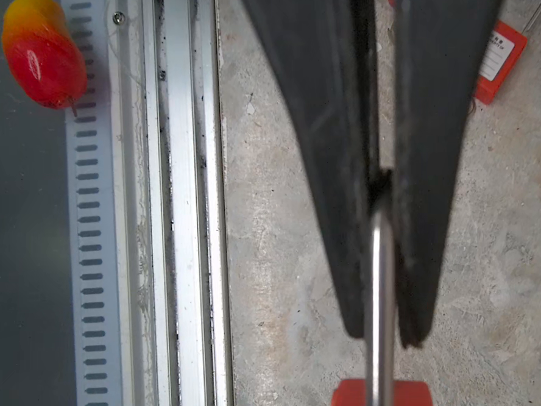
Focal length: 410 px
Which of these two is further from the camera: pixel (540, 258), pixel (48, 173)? Pixel (48, 173), I'd say.
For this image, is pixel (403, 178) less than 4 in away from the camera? yes
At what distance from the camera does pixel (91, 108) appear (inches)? It's 15.9 in away.
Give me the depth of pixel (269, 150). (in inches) Its depth is about 14.0 in.
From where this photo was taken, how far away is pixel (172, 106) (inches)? 15.2 in or so.
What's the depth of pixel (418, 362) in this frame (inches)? That's 11.4 in.
